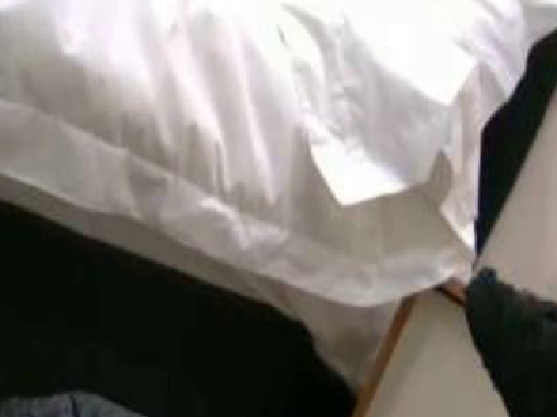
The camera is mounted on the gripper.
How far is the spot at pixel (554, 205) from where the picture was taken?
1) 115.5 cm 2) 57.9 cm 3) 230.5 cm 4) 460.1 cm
1)
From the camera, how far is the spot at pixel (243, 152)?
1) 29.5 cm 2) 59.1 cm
2)
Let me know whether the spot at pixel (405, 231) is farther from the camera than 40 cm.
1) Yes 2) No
1)
